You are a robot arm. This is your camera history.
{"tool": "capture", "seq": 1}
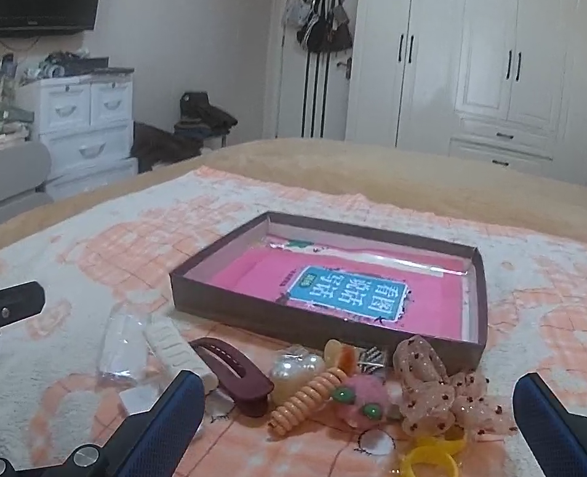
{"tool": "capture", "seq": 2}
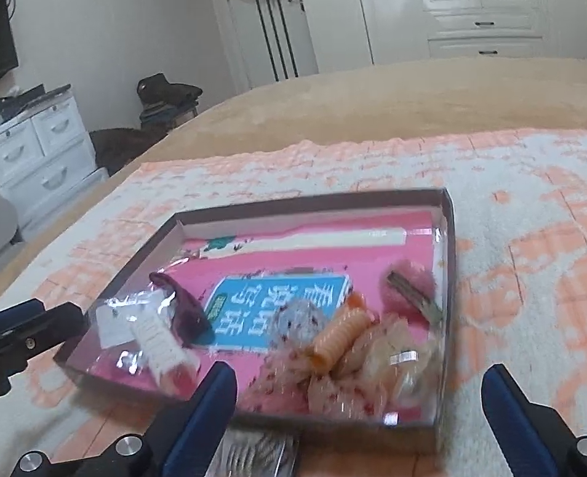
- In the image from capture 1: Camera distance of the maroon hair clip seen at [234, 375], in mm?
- It's about 257 mm away.
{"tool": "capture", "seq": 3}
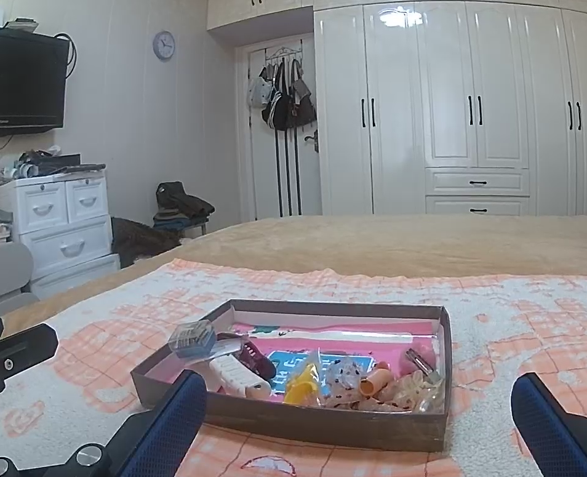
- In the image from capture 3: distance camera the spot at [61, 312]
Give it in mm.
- It's roughly 649 mm from the lens.
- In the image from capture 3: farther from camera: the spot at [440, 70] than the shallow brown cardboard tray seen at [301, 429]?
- yep
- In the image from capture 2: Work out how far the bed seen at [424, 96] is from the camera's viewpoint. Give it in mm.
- Estimated at 822 mm.
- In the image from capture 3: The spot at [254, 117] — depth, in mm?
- 3592 mm.
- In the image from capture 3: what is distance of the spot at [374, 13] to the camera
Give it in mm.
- I'd estimate 2554 mm.
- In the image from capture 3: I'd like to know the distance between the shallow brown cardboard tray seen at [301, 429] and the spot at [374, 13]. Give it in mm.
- 3038 mm
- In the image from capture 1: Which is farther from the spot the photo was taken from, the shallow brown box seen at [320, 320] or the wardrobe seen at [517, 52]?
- Looks like the wardrobe.
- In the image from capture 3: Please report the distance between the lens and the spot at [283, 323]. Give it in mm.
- 520 mm or so.
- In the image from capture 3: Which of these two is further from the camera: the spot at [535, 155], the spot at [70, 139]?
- My answer is the spot at [535, 155].
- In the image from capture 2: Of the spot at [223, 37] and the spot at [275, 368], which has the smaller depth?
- The spot at [275, 368] is closest.
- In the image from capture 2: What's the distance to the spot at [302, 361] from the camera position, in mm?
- Depth: 201 mm.
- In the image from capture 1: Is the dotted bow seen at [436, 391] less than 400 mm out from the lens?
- yep
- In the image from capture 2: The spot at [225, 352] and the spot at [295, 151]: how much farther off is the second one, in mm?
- 325 mm, approximately.
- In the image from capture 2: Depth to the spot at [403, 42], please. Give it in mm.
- It's 2257 mm away.
